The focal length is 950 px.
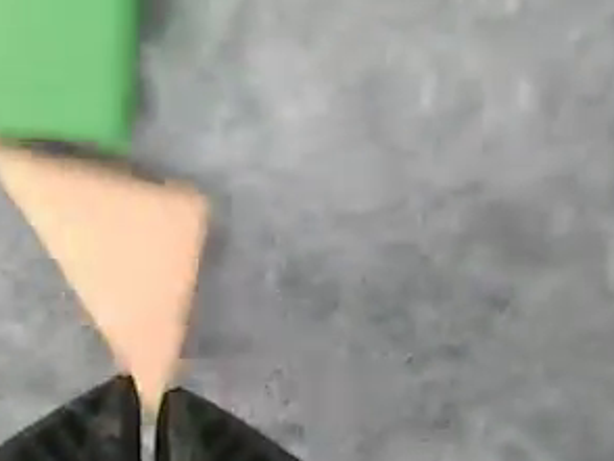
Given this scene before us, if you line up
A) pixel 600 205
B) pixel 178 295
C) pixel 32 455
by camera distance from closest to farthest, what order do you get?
pixel 32 455
pixel 178 295
pixel 600 205

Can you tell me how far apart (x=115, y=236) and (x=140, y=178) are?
10mm

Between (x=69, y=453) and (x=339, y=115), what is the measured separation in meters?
0.067

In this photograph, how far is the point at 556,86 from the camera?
0.153 metres

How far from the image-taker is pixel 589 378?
173 mm

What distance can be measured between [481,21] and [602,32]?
0.062ft

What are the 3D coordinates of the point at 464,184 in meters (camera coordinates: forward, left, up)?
(0.156, -0.025, 0.007)

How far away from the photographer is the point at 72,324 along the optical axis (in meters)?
0.152

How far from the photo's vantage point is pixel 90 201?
0.139 meters

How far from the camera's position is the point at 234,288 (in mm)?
155

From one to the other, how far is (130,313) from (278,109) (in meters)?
0.039

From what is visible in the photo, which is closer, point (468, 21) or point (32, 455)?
point (32, 455)

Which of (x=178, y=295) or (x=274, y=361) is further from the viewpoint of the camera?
(x=274, y=361)

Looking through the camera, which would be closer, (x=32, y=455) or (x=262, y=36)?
(x=32, y=455)

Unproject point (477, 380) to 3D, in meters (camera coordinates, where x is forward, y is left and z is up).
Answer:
(0.169, -0.029, -0.026)

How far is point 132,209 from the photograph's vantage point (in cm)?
14.0

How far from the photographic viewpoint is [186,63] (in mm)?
141

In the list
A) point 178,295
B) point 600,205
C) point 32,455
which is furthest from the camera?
point 600,205

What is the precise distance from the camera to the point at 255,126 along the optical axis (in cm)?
14.6

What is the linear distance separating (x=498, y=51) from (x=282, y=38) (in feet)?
0.108

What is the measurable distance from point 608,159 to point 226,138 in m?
0.061

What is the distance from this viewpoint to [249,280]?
15.5 cm

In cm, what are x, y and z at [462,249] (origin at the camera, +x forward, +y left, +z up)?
(16.0, -2.5, -0.3)
